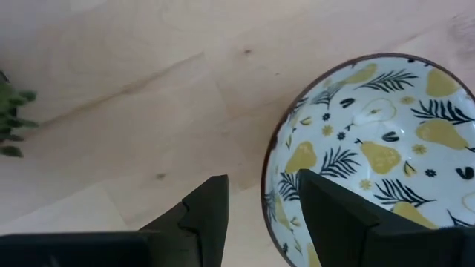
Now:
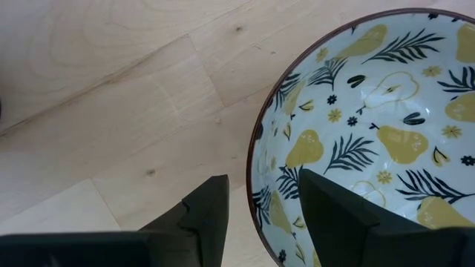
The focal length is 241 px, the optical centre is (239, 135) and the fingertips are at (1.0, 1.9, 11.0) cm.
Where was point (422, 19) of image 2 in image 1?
[403, 62]
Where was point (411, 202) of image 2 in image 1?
[386, 205]
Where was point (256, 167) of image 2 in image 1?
[269, 174]
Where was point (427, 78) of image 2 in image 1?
[402, 105]
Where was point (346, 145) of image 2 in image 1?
[335, 156]
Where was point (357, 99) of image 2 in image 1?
[346, 117]
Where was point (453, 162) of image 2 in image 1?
[419, 174]
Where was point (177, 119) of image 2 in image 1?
[188, 128]
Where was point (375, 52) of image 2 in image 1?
[365, 82]
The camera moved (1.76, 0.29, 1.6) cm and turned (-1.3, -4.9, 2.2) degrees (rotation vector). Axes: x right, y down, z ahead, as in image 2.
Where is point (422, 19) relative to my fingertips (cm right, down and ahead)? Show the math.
In image 1: (403, 62)
Lens distortion: small
With the camera's turn undone = (403, 62) rotated by (1.3, 4.9, -2.2) degrees = (433, 44)
Shift in y = 44 - 19 = 25 px
Pixels from centre = 44 - 135 = -91 px
Depth = (focal length · move down - pixels from centre · move ahead) / shift = (241 · 0.29 - (-91) · 1.6) / 25 = (69.89 - (-145.6)) / 25 = 215.49 / 25 = 8.6 cm
Right of the camera = (x - centre x) · depth / focal length = (422 - 239) · 8.6 / 241 = 6.5 cm
Down from the camera = (y - centre y) · depth / focal length = (19 - 135) · 8.6 / 241 = -4.1 cm
Offset = (right, down, depth) - fingertips = (6.5, -4.1, 8.6) - (1.0, 1.9, 11.0) = (5.5, -6.0, -2.4) cm
Would the fingertips close on that exact spot? no
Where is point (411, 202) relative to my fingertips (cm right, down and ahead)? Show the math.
In image 1: (386, 205)
Lens distortion: small
With the camera's turn undone = (386, 205) rotated by (1.3, 4.9, -2.2) degrees = (418, 197)
Shift in x = 418 - 411 = 7 px, too small to triangulate
Depth ≈ 13.7 cm
Right of the camera = (x - centre x) · depth / focal length = (411 - 239) · 13.7 / 241 = 9.8 cm
Down from the camera = (y - centre y) · depth / focal length = (202 - 135) · 13.7 / 241 = 3.8 cm
Offset = (right, down, depth) - fingertips = (9.8, 3.8, 13.7) - (1.0, 1.9, 11.0) = (8.8, 1.9, 2.7) cm
Would the fingertips close on that exact spot? no
